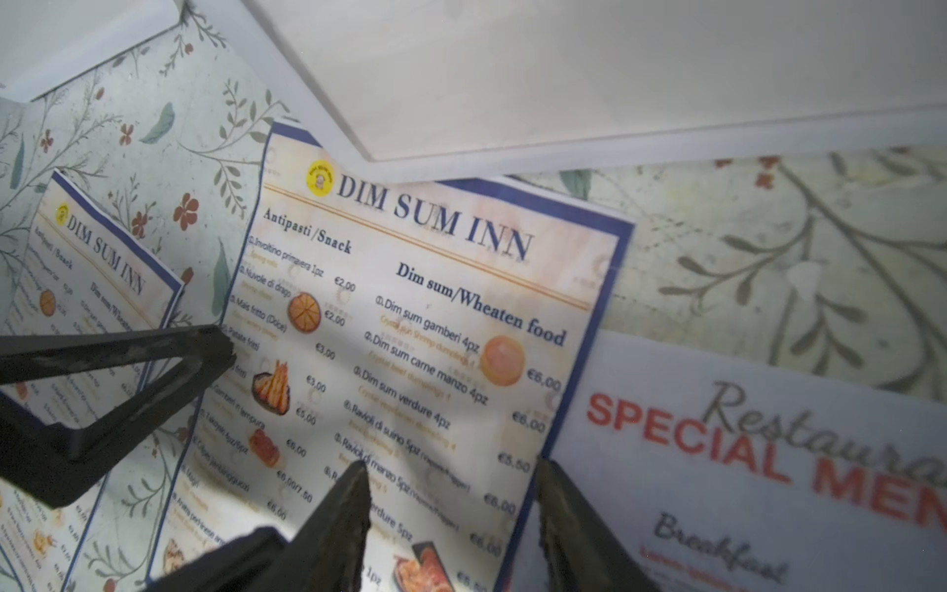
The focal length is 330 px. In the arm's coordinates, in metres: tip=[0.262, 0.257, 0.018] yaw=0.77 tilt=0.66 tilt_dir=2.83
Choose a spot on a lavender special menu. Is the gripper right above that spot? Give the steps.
Lavender special menu: pixel (769, 461)
Spot straight below the gripper: (471, 467)
Gap right in the image ≈ 0.075 m
Gap up in the image ≈ 0.012 m
Image right, in the arm's axes = (cos(yaw), sin(yaw)) = (cos(0.77), sin(0.77)) = (0.718, 0.696)
Image up, in the arm's axes = (-sin(yaw), cos(yaw)) = (-0.696, 0.718)
Move = gap right × image right + gap up × image up = 0.075 × (0.718, 0.696) + 0.012 × (-0.696, 0.718) = (0.045, 0.061) m
New position = tip + move = (0.262, 0.257) + (0.045, 0.061) = (0.307, 0.318) m
Length of the move = √(0.045² + 0.061²) = 0.076 m
Lined up (within 0.02 m)? 0.076 ≥ 0.02, so no
